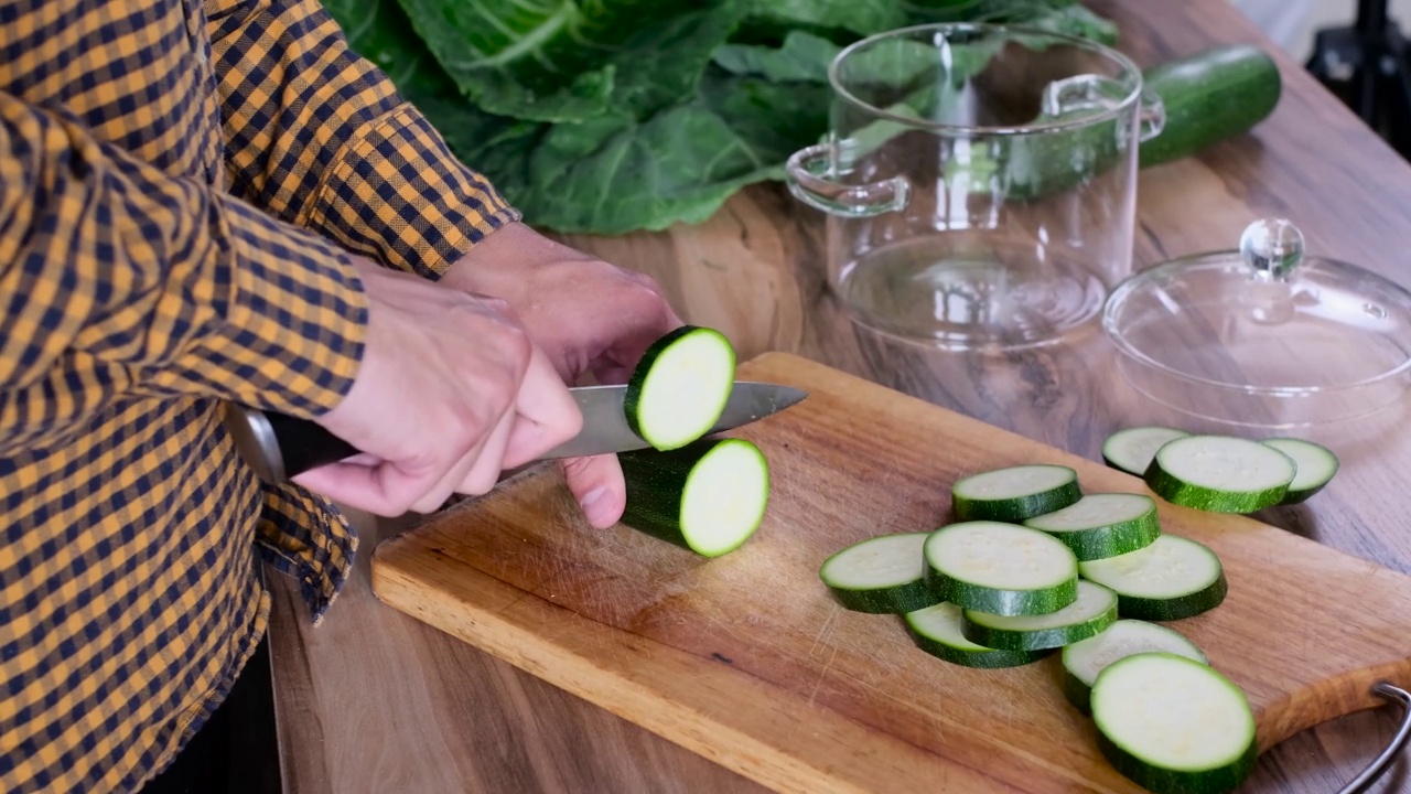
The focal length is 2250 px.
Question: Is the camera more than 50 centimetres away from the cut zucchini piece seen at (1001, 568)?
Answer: yes

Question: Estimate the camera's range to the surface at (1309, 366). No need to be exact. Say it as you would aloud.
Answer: one hundred twenty-one centimetres

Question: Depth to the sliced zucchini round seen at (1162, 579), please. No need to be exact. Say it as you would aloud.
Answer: one hundred two centimetres

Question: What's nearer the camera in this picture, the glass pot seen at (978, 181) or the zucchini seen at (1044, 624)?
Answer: the zucchini

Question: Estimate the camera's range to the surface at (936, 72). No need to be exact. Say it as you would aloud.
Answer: one hundred forty centimetres

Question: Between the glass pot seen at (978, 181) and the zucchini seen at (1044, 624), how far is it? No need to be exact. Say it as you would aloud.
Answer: thirty-seven centimetres

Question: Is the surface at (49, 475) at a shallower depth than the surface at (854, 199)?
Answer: yes

